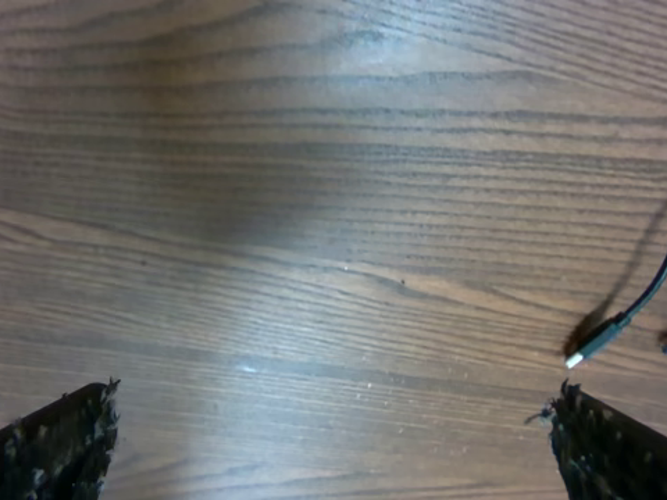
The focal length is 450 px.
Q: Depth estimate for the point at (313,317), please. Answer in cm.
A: around 27.1 cm
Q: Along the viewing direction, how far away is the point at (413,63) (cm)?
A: around 21.8 cm
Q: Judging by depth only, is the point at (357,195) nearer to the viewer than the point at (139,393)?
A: yes
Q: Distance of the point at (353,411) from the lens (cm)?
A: around 30.4 cm
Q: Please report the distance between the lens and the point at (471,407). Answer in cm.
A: around 31.2 cm
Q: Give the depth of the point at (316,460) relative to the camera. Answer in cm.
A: around 31.9 cm
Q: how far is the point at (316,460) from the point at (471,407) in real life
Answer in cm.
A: around 11.6 cm
